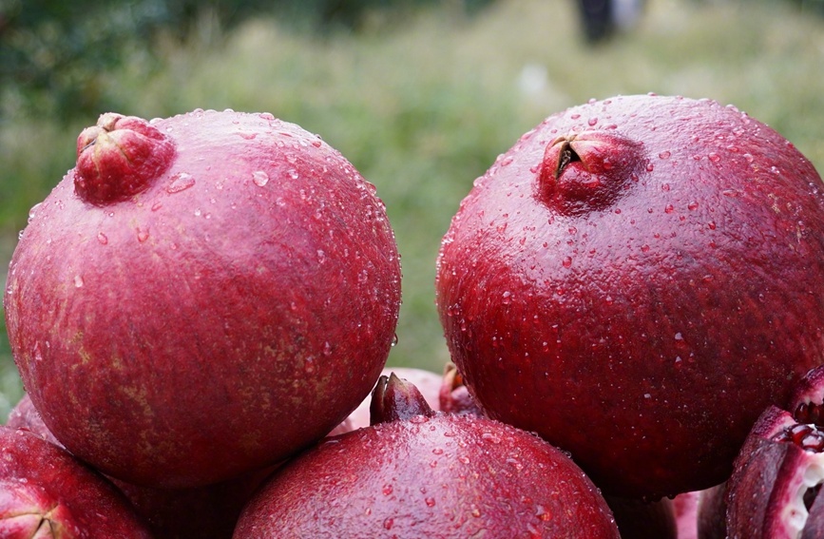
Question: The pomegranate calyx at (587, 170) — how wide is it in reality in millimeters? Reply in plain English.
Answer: About 27 millimeters, judging by the image.

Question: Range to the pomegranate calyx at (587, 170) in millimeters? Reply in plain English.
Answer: Roughly 326 millimeters.

